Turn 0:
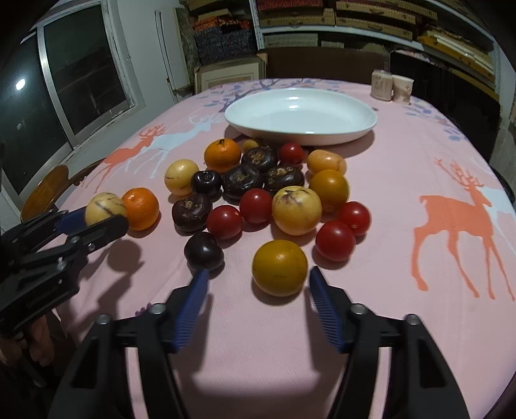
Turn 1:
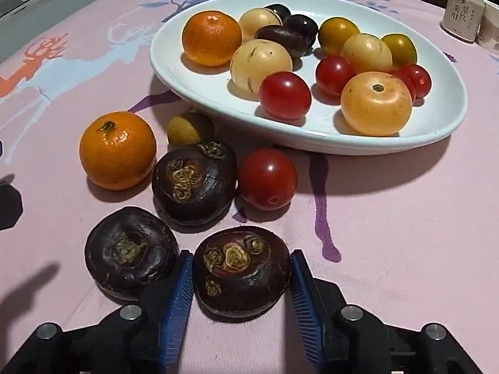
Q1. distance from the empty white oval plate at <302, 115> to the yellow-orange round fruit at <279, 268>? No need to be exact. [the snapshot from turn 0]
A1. approximately 31 centimeters

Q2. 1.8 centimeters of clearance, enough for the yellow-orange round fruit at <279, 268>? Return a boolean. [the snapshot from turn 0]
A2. false

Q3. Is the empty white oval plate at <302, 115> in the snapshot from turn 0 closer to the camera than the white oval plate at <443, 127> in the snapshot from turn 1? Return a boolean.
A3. false

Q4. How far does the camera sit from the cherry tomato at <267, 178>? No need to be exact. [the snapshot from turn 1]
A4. approximately 13 centimeters

